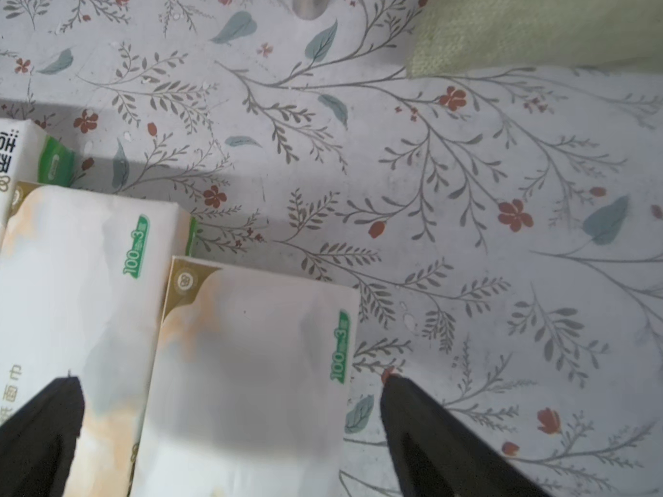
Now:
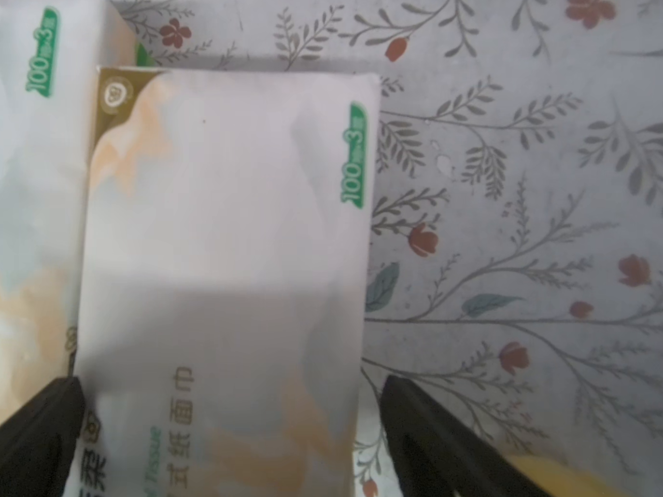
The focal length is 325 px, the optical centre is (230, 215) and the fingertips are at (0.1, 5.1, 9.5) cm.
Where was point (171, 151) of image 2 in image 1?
[218, 330]
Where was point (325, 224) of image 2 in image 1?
[318, 396]
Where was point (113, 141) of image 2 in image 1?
[181, 315]
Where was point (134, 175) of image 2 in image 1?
[192, 343]
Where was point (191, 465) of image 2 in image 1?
out of view
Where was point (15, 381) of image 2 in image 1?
[95, 486]
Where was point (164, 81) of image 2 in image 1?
[220, 276]
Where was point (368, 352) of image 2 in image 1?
[348, 467]
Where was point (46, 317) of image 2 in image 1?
[120, 437]
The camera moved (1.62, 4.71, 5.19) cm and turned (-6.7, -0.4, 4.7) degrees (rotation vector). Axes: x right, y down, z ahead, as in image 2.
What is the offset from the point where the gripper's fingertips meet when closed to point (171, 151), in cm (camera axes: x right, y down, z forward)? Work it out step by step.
In image 1: (218, 330)
Lens distortion: small, but non-square pixels can throw off triangulation
Estimated depth ≈ 9.4 cm
Right of the camera ≈ -1.7 cm
Down from the camera ≈ -1.7 cm
Offset = (right, down, depth) - fingertips = (-1.7, -1.7, 9.4) - (0.1, 5.1, 9.5) = (-1.8, -6.8, -0.1) cm
Between the fingers? no
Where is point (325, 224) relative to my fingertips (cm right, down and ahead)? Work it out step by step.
In image 1: (318, 396)
Lens distortion: small, but non-square pixels can throw off triangulation
Estimated depth ≈ 9.0 cm
Right of the camera = (x - centre x) · depth / focal length = (325 - 230) · 9.0 / 325 = 2.6 cm
Down from the camera = (y - centre y) · depth / focal length = (224 - 215) · 9.0 / 325 = 0.2 cm
Offset = (right, down, depth) - fingertips = (2.6, 0.2, 9.0) - (0.1, 5.1, 9.5) = (2.5, -4.9, -0.5) cm
Between the fingers? no
